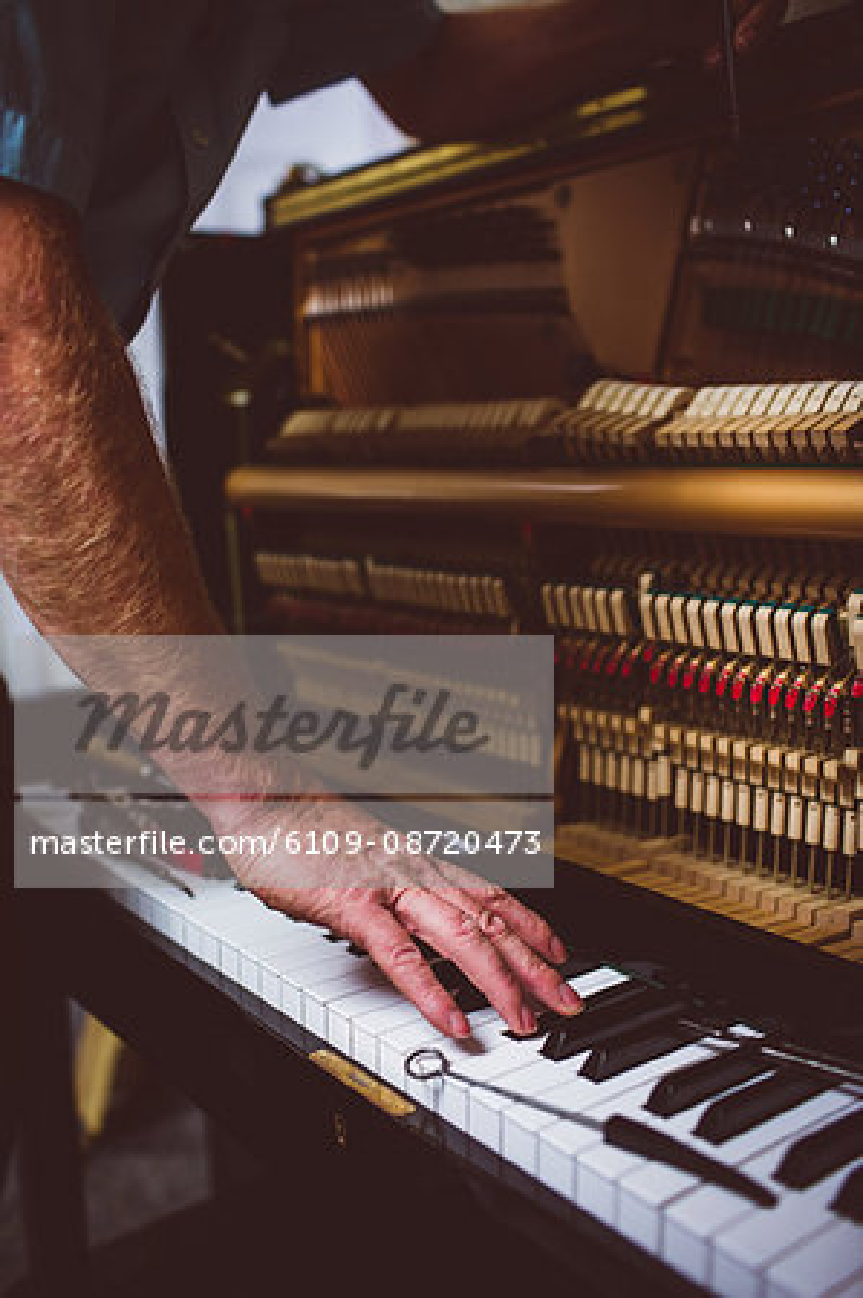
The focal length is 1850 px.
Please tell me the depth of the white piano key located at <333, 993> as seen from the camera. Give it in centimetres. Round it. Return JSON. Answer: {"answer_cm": 102}
